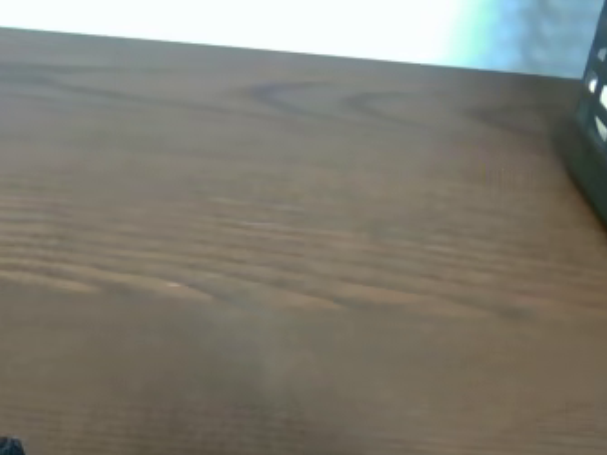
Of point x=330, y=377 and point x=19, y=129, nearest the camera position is point x=330, y=377.
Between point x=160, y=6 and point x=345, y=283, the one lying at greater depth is point x=160, y=6.
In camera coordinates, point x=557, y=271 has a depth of 14.4 inches.
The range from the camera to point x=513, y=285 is 13.8 inches.
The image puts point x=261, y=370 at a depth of 11.2 inches.
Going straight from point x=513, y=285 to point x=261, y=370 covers 6.5 inches.
